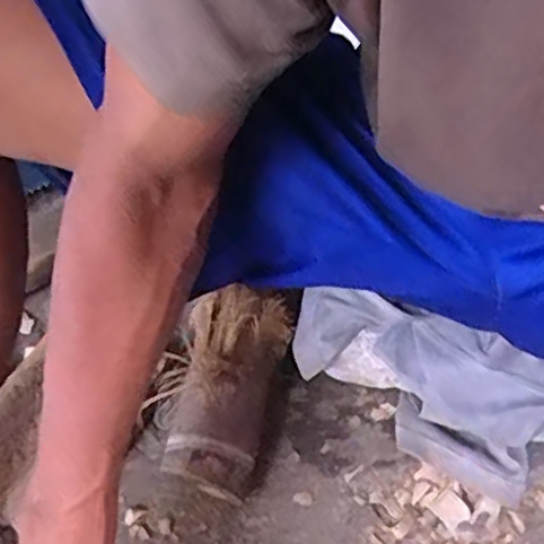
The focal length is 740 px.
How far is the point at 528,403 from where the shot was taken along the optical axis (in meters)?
0.575

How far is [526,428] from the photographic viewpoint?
0.585 meters

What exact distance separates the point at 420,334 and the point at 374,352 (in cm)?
4.1

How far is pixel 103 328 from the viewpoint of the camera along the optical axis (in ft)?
1.357

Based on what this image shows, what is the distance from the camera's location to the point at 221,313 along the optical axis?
24.58 inches

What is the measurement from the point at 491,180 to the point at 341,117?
7.31 inches

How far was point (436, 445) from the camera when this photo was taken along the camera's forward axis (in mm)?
616

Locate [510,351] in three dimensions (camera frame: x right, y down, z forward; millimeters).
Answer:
(186, 62, 578)

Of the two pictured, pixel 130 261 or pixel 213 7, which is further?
pixel 130 261

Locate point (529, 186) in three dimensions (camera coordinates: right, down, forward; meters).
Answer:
(0.108, -0.036, 0.309)

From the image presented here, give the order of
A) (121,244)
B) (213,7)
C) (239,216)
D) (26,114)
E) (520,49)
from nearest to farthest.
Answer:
(520,49)
(213,7)
(121,244)
(26,114)
(239,216)

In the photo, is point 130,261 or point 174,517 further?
point 174,517

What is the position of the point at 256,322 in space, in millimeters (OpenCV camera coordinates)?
(-13, 42, 625)

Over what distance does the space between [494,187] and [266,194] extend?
0.195 meters

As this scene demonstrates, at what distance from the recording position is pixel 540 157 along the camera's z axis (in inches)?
11.27

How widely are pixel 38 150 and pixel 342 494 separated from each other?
1.204 ft

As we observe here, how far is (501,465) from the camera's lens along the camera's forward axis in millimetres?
605

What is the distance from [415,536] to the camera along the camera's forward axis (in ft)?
1.963

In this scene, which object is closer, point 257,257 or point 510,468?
point 257,257

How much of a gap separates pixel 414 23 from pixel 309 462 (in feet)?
1.530

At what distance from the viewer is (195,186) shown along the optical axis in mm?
411

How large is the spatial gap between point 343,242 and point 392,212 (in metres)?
0.038

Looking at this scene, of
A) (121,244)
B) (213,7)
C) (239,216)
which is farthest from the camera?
(239,216)
